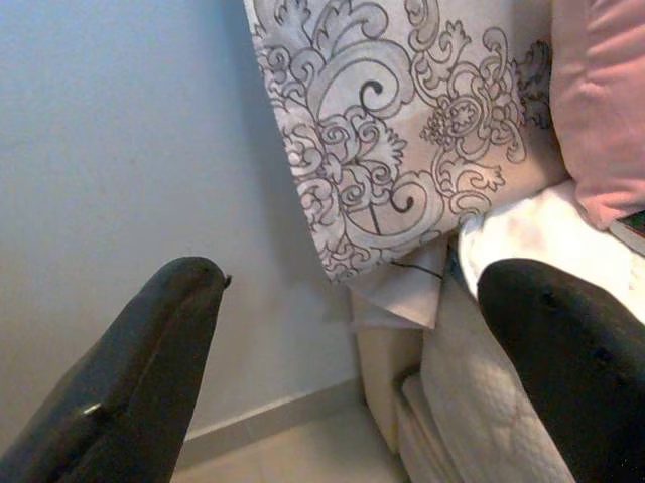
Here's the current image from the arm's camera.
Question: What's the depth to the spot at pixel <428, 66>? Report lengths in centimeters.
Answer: 30.9 centimeters.

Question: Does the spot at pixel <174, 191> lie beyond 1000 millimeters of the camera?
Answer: No.

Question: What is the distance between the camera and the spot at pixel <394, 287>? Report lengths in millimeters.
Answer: 409 millimeters.

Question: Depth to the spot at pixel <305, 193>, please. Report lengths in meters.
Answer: 0.321 meters.

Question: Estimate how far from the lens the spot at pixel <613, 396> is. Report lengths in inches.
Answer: 2.5 inches.

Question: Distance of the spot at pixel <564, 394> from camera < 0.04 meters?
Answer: No.

